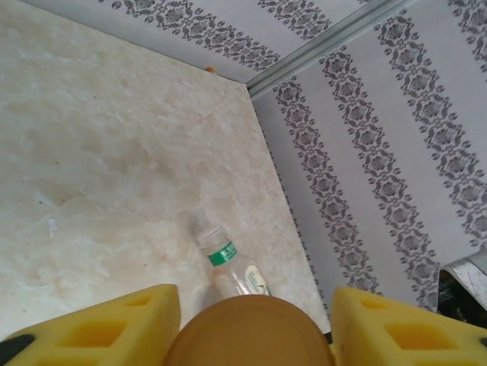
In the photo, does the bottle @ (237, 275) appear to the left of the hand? Yes.
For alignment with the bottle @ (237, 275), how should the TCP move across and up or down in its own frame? Left: 2.5 cm, down: 25.2 cm.
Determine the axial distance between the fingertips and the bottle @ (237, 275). Around 29.2 cm.
